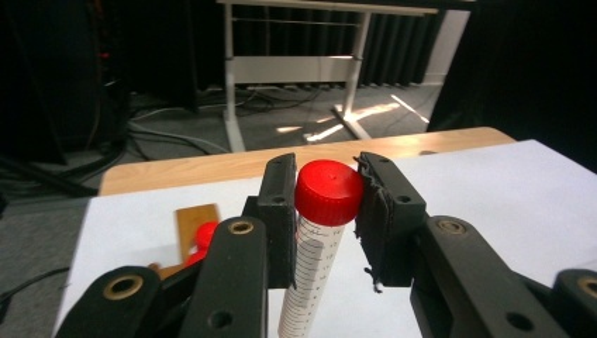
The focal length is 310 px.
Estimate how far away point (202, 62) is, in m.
1.983
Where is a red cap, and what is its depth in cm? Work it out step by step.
Position in the image: (328, 192)
Endpoints: (296, 186), (361, 199)
Span in pixels = √((361 - 296)² + (199 - 186)²) = 66 px
True span ≈ 1.9 cm
Distance from the camera = focal length · true span / span in pixels = 310 · 1.9 / 66 = 8.9 cm
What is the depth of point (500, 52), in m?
1.309
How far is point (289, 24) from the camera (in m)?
1.945
